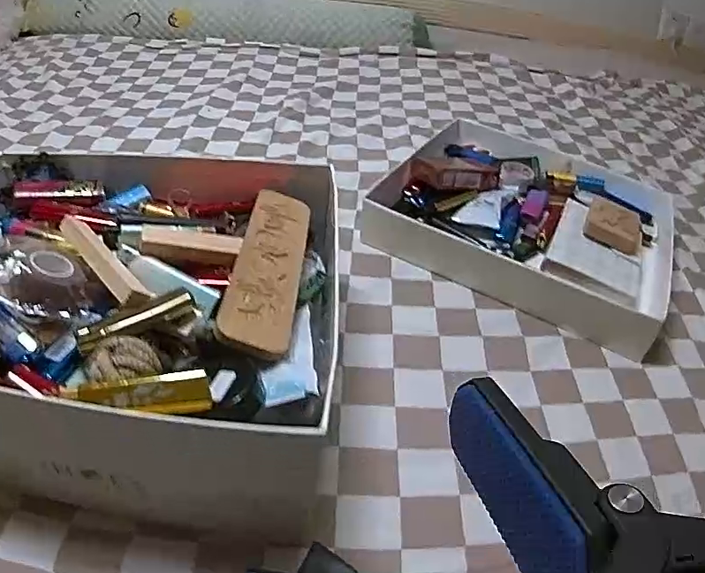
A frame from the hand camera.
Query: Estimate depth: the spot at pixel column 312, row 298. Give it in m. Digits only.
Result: 0.337
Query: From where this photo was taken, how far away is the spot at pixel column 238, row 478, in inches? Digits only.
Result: 9.3
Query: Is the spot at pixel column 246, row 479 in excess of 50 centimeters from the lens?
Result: no
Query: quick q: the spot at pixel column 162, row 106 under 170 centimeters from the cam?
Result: yes
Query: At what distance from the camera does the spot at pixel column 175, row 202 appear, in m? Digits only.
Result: 0.406
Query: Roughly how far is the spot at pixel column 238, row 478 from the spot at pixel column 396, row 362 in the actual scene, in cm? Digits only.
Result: 19.1
